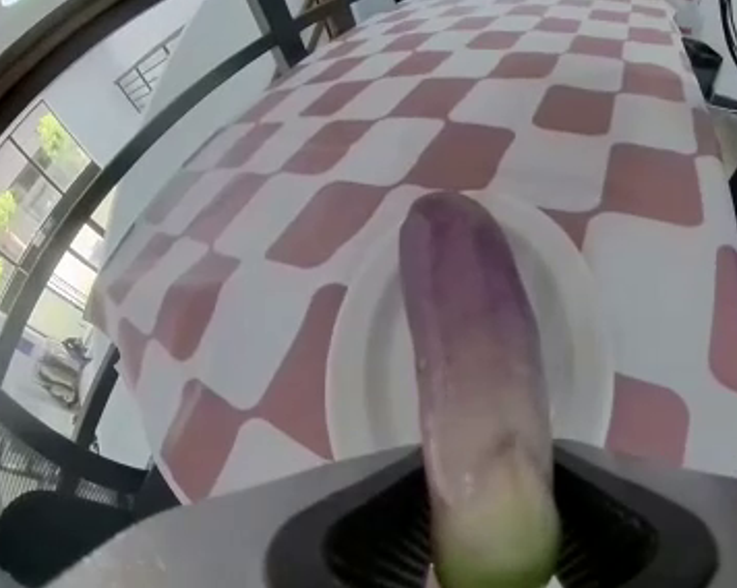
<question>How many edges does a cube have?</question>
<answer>A cube has twelve edges.</answer>
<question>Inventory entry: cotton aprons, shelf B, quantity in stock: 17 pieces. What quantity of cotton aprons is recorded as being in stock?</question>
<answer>17 pieces</answer>
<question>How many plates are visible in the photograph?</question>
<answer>There is one plate visible.</answer>
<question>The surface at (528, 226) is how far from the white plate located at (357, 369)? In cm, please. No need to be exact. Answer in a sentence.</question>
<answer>The distance separating the white plate located at (357, 369) and the surface at (528, 226) is roughly 12 centimeters.</answer>
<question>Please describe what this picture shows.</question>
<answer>A gripper with dark jaws holds a purple and pale green eggplant above a white plate on a table covered with a red-and-white checked cloth.</answer>
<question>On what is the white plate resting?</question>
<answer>The white plate is resting on the checked tablecloth.</answer>
